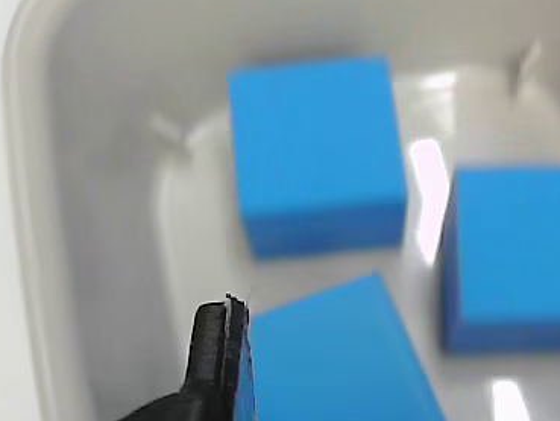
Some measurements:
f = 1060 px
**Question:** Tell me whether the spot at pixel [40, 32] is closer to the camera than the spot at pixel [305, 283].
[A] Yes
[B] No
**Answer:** A

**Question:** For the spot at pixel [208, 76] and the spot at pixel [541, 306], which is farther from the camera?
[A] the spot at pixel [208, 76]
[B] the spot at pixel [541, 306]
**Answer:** A

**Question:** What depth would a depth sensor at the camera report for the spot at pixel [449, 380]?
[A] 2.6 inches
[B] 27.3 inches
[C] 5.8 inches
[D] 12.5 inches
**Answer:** D

